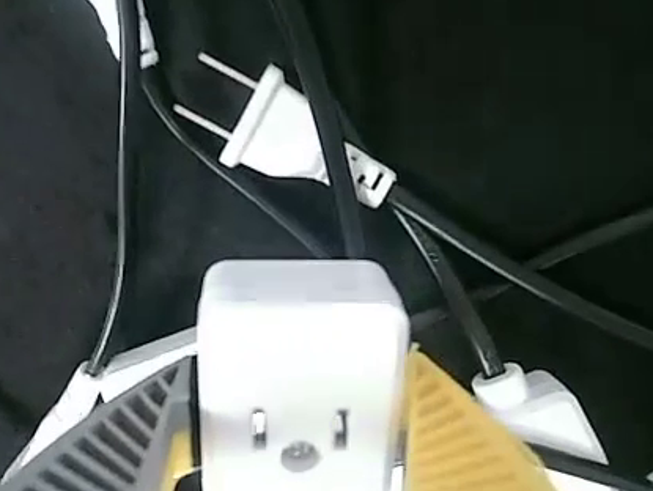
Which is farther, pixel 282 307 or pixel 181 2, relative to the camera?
pixel 181 2

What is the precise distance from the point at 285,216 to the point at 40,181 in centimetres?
6.2

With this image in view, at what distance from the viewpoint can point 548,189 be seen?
0.577ft

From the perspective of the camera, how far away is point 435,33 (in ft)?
0.551

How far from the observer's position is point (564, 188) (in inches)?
6.92

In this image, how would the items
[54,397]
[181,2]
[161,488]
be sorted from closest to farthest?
[161,488]
[181,2]
[54,397]

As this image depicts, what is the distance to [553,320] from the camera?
183 millimetres

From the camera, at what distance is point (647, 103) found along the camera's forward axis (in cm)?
17.2

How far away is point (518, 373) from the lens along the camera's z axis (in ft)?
0.568

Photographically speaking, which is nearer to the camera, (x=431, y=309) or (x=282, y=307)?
(x=282, y=307)

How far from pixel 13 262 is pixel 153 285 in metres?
0.037

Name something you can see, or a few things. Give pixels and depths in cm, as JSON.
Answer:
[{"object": "white outlet socket block", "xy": [302, 443], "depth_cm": 11.2}, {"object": "loose white two-prong plug", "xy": [273, 136], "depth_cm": 16.1}]

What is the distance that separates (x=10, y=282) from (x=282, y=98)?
86 mm

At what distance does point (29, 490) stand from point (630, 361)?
0.487 ft

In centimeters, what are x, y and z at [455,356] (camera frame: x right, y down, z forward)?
(3.2, 2.8, 18.4)

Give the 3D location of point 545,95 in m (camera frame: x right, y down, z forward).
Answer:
(0.049, -0.034, 0.171)

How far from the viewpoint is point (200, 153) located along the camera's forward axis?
6.78 inches

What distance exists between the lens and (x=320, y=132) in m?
0.162
